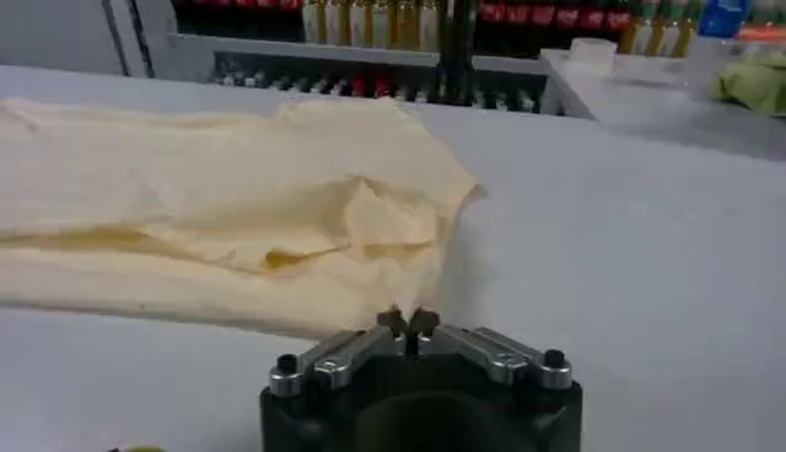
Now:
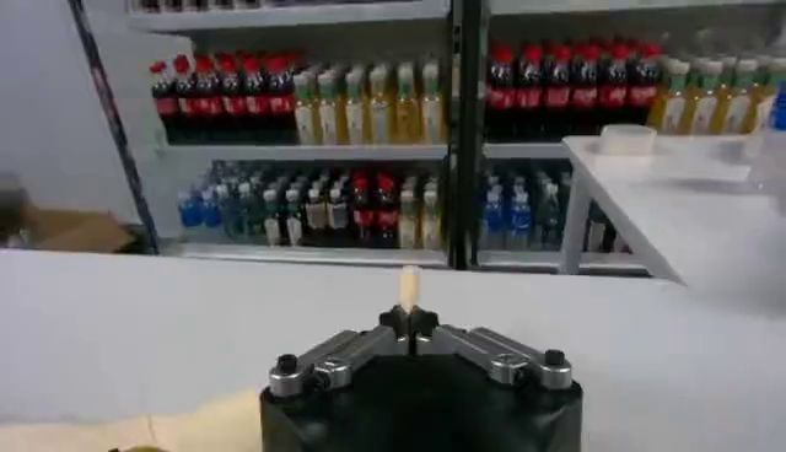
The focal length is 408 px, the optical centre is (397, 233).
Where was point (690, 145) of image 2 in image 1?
[644, 61]
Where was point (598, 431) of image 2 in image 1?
[519, 168]
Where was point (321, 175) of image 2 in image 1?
[321, 78]
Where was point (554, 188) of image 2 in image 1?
[530, 104]
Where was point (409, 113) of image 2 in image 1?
[408, 20]
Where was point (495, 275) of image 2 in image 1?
[467, 109]
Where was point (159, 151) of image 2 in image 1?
[169, 38]
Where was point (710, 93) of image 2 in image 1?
[675, 25]
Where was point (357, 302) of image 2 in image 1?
[366, 114]
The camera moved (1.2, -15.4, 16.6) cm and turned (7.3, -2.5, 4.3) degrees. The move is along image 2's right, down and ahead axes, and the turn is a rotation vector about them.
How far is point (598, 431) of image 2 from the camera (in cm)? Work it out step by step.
Match in image 1: (519, 168)
Lens distortion: small
With the camera's turn undone = (519, 168) rotated by (-7.3, 2.5, -4.3) degrees = (534, 210)
Disparity in y = 210 - 431 = -221 px
Pixels from centre = 210 - 233 = -23 px
Depth = (focal length * move down - pixels from centre * move ahead) / disparity = (408 * (-15.4) - (-23) * 16.6) / (-221) = (-6283.2 - (-381.8)) / (-221) = -5901.4 / (-221) = 26.7 cm
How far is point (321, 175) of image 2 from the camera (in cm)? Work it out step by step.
Match in image 1: (321, 78)
Lens distortion: small
With the camera's turn undone = (321, 78) rotated by (-7.3, 2.5, -4.3) degrees = (333, 141)
Disparity in y = 141 - 175 = -34 px
Pixels from centre = 141 - 233 = -92 px
Depth = (focal length * move down - pixels from centre * move ahead) / disparity = (408 * (-15.4) - (-92) * 16.6) / (-34) = (-6283.2 - (-1527.2)) / (-34) = -4756 / (-34) = 139.9 cm
